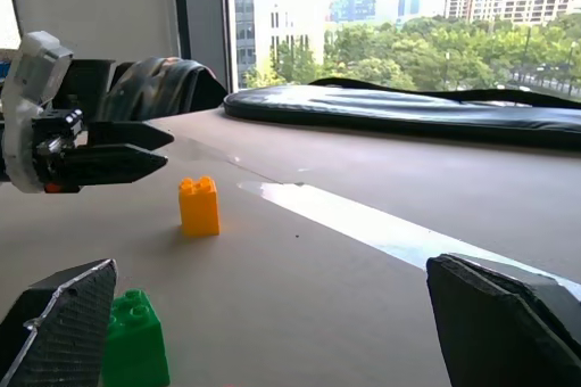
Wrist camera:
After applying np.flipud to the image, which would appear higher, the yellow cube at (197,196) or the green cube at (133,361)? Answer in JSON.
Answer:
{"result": "the green cube"}
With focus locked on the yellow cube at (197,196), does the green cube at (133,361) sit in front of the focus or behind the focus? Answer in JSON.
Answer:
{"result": "in front of the focus"}
